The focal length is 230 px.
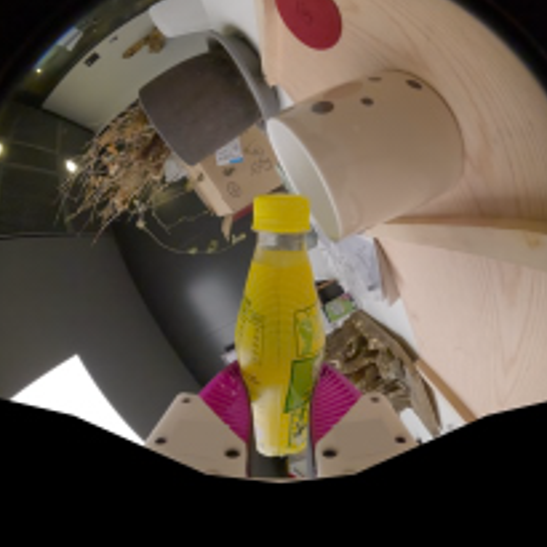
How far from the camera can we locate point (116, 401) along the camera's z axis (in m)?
1.440

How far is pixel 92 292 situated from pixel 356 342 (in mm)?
2436

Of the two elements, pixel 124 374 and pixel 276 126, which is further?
pixel 124 374

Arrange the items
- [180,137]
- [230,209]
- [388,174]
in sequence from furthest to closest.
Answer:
1. [230,209]
2. [180,137]
3. [388,174]

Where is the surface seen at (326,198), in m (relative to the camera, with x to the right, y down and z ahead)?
(0.038, -0.054, 0.160)

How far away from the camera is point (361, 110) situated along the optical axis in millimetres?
80

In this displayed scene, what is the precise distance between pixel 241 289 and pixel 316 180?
2.408 metres

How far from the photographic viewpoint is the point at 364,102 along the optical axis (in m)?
0.079

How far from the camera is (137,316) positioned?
2401 millimetres

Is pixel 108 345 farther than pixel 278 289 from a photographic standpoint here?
Yes

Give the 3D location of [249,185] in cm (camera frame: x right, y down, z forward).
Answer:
(-7.5, -27.1, 68.4)

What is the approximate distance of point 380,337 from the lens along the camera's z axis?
49.6 centimetres

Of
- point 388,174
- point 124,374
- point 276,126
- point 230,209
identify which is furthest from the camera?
point 124,374

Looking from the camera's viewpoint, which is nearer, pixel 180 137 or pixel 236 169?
pixel 180 137

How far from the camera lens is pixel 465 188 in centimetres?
10.1

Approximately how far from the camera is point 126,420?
1414 mm

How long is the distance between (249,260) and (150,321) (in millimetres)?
1488

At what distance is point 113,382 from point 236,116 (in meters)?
2.237

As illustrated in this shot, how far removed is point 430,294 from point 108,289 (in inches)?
109.13

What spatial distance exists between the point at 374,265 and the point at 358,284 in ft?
0.652

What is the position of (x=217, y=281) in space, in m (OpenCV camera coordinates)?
(-0.620, 0.088, 2.537)

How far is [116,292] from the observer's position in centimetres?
222.2

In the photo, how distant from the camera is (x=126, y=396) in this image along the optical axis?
1605 millimetres
